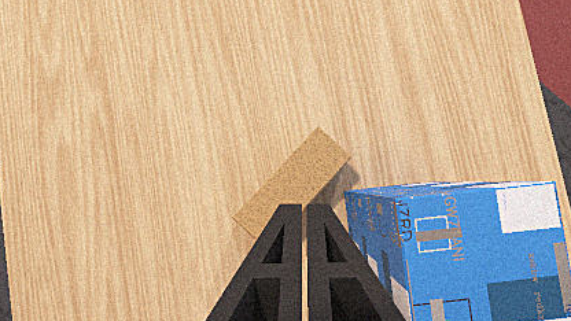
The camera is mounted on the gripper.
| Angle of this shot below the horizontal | 87° |
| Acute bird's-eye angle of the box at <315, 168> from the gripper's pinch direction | 47° |
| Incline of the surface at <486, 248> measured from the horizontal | 0° |
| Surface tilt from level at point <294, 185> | 0° |
